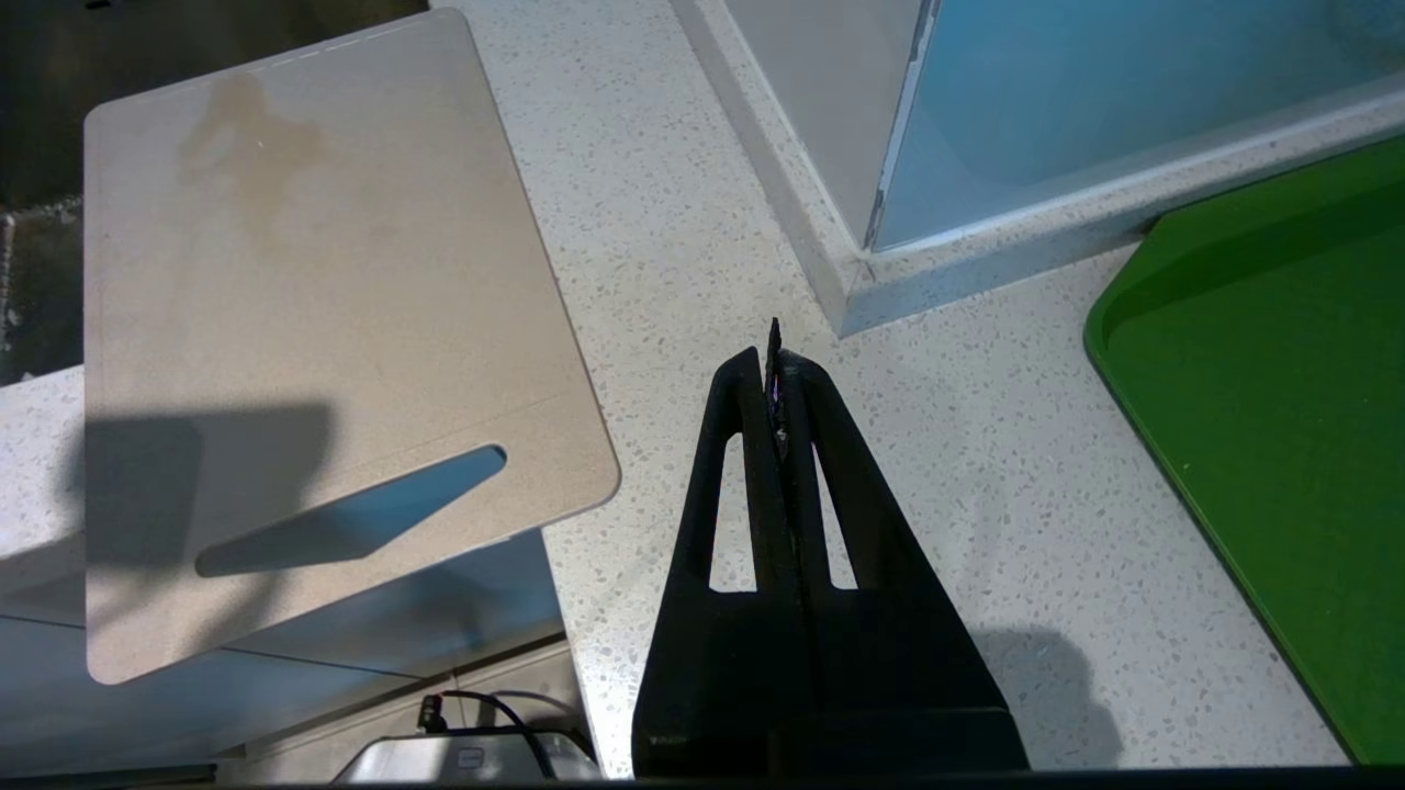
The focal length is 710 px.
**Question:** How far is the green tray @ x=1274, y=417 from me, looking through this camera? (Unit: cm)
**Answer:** Roughly 34.1 cm

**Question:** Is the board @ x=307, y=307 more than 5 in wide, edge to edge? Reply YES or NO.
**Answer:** YES

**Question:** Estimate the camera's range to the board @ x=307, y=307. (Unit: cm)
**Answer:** Roughly 37.9 cm

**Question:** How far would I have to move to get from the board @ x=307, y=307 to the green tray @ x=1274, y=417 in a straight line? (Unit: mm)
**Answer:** Roughly 499 mm

